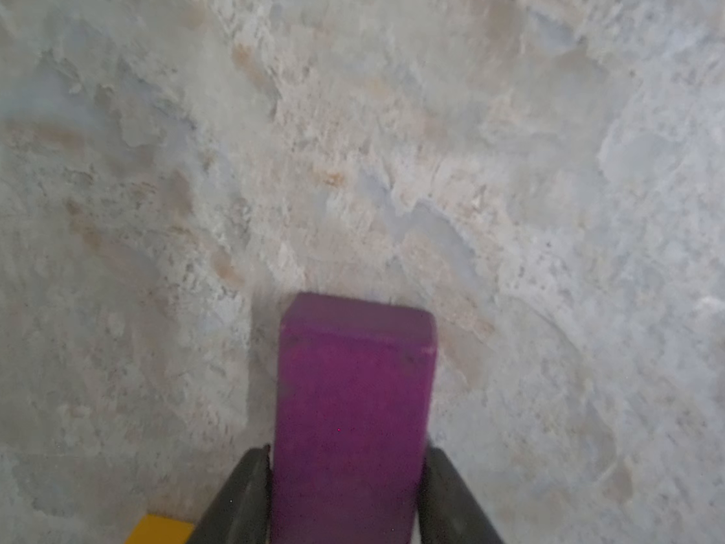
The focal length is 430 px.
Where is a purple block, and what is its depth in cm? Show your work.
Pixel: (357, 352)
Edges: (274, 438), (425, 447)
Apparent size = √((425 − 274)² + (447 − 438)²) = 151 px
Physical size ≈ 2.8 cm
Distance = focal length × physical size ÷ apparent size = 430 × 2.8 ÷ 151 = 8.0 cm
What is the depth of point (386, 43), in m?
0.080
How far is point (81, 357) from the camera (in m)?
0.103
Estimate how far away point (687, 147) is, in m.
0.076
